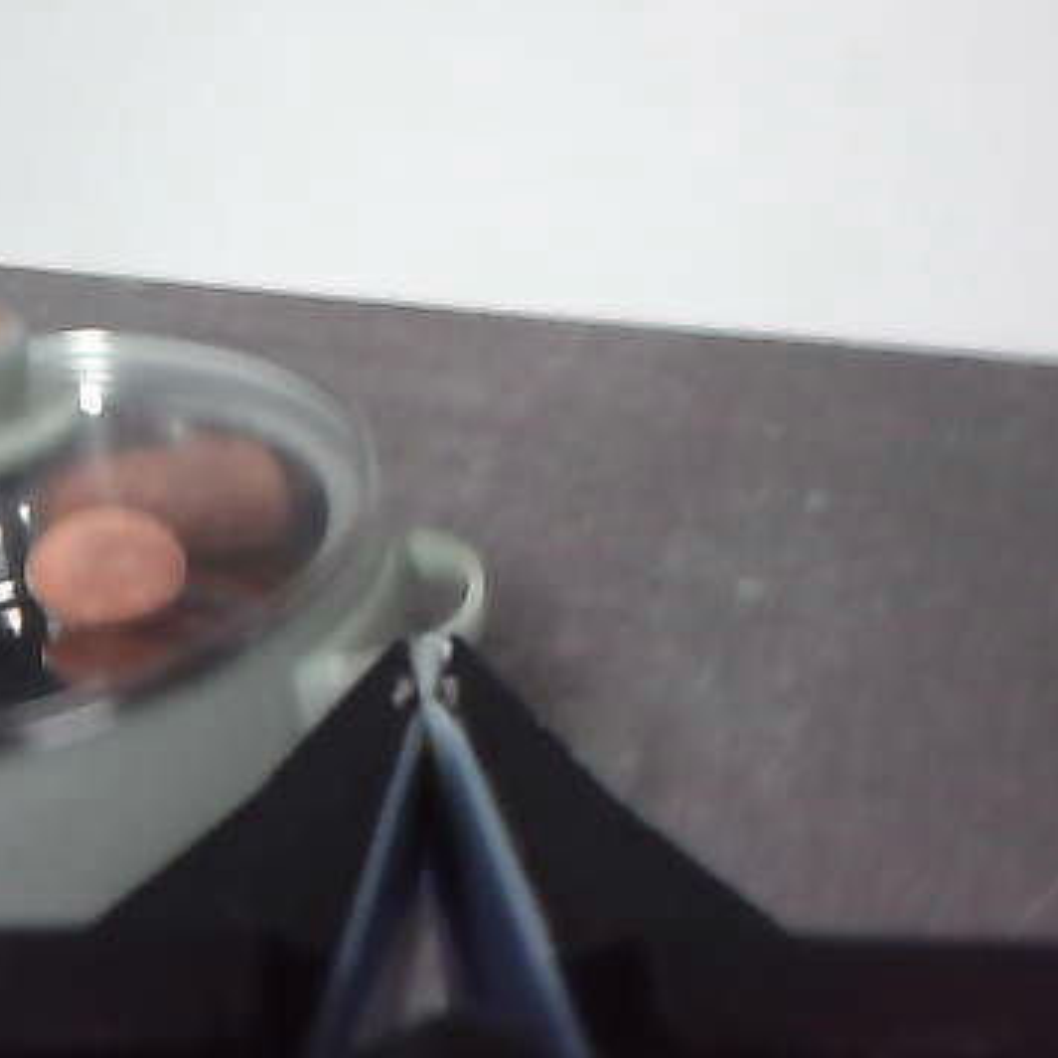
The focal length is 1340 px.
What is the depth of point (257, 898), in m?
0.082
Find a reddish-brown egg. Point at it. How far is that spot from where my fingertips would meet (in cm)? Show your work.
Where the fingertips would meet: at (427, 671), depth ≈ 13.4 cm
Reddish-brown egg: at (111, 561), depth ≈ 49.9 cm
Ahead = object depth - fingertip depth = 49.9 - 13.4 = 36.5 cm
Right of the fingertips ≈ -11.8 cm
Down from the fingertips ≈ 3.0 cm
Straight-line distance = √(ahead² + right² + down²) = √(36.5² + (-11.8)² + 3.0²) = 38.5 cm
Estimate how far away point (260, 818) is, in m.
0.092
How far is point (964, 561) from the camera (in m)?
0.585
